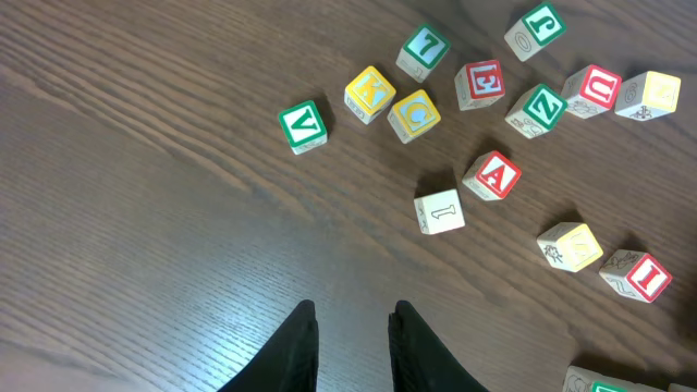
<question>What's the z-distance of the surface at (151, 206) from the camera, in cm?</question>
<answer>30 centimeters</answer>
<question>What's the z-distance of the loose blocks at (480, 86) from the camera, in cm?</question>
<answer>28 centimeters</answer>
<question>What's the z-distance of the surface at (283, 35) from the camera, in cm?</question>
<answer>31 centimeters</answer>
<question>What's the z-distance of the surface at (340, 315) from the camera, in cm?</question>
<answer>30 centimeters</answer>
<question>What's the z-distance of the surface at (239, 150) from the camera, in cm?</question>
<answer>30 centimeters</answer>
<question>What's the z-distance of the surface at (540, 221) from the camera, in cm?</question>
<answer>31 centimeters</answer>
